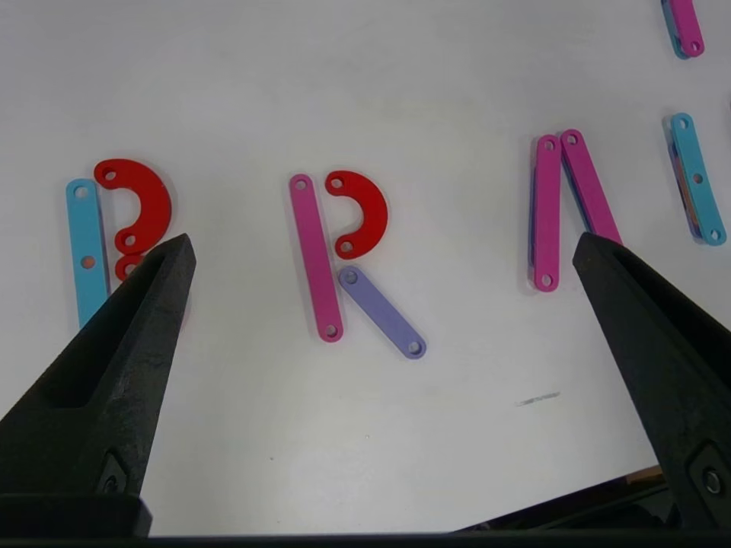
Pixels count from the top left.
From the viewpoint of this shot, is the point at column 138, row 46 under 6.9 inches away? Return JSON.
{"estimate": false}
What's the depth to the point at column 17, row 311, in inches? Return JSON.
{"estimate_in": 13.1}
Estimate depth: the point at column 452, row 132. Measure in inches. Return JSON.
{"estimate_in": 16.0}
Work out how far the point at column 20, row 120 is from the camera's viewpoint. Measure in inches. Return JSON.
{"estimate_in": 13.8}
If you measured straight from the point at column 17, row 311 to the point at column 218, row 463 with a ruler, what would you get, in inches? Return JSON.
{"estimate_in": 6.9}
